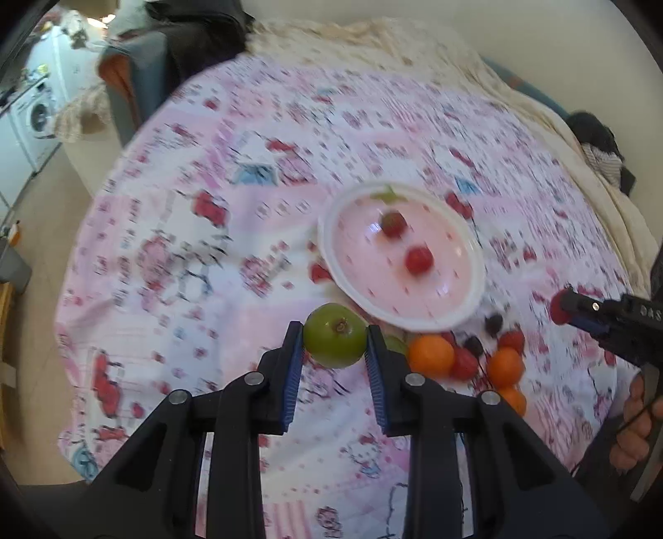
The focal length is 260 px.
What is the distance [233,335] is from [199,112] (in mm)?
346

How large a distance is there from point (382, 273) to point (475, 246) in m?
0.13

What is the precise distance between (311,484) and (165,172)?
1.121 feet

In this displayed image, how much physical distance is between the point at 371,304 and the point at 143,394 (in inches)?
8.09

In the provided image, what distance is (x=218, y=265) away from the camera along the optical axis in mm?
231

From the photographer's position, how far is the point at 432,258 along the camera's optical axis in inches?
10.30

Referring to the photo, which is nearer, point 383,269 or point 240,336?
point 240,336

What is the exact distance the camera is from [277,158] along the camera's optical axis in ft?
1.00

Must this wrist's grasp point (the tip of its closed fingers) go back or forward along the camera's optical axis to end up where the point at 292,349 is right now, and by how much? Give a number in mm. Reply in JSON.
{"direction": "back", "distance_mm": 36}

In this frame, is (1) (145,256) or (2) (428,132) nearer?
(1) (145,256)

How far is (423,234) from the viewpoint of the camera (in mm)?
309

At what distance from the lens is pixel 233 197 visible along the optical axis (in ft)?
0.84

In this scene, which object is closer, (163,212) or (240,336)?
(240,336)

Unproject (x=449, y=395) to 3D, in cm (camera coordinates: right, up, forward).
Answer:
(3.8, -4.3, 7.0)

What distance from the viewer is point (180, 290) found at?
0.664 ft

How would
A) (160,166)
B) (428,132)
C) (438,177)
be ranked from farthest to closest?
(428,132), (438,177), (160,166)

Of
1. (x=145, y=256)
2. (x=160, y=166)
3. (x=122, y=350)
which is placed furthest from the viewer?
(x=160, y=166)

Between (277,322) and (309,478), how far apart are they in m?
0.13

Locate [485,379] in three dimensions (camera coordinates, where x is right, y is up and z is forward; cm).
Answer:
(15.0, -11.1, 20.1)

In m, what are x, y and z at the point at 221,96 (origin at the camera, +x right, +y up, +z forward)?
(-0.194, 0.294, 0.339)

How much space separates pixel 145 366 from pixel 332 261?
18.8 cm

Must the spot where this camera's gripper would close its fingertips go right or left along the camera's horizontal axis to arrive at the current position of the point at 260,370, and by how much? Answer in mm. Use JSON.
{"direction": "left", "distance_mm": 26}

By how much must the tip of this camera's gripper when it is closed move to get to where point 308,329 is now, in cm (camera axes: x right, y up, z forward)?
(-1.1, 0.7, -2.2)

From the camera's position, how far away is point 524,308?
0.25 m

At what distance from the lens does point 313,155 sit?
1.081 feet

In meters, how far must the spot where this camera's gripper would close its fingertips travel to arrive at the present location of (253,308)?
0.10

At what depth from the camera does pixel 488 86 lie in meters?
0.79
